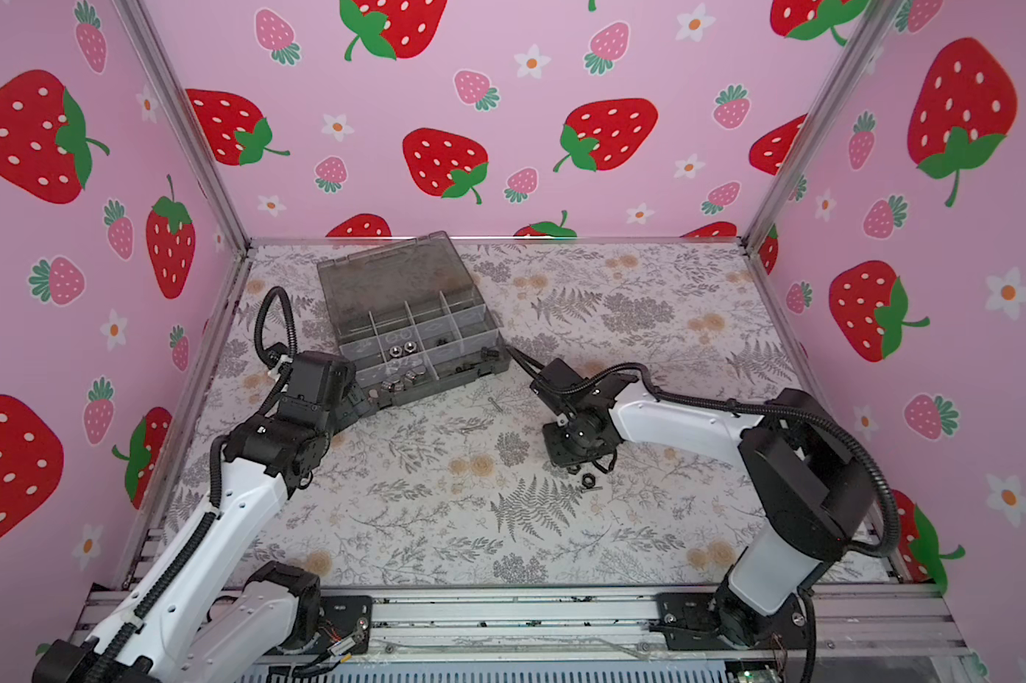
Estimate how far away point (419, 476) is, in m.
0.895
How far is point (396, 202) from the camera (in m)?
1.197
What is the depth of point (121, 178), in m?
0.782
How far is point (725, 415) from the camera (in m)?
0.534
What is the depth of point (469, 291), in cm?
110.4
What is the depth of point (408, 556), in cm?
81.7
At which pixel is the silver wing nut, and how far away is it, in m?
(394, 386), 0.982 m
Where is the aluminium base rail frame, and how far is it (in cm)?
(414, 644), 74.4 cm
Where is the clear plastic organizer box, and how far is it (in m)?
(414, 321), 1.022 m
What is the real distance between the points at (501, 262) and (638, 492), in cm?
54.8
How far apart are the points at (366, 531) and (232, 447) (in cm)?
37.6
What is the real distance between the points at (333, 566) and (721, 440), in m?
0.597
